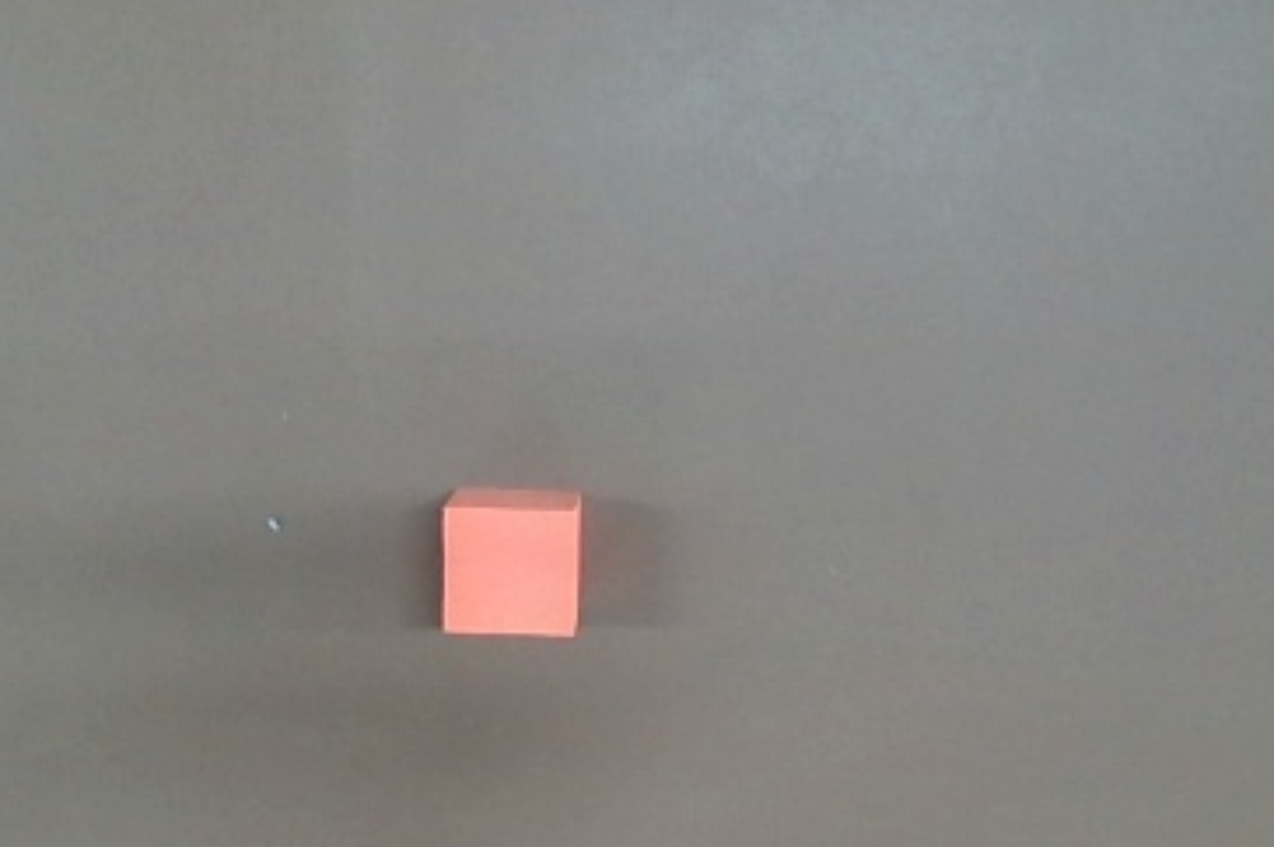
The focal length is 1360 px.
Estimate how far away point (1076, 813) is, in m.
0.71
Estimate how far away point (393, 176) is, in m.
0.65
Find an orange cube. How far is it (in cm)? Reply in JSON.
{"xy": [512, 540], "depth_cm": 62.5}
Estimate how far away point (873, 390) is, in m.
0.67
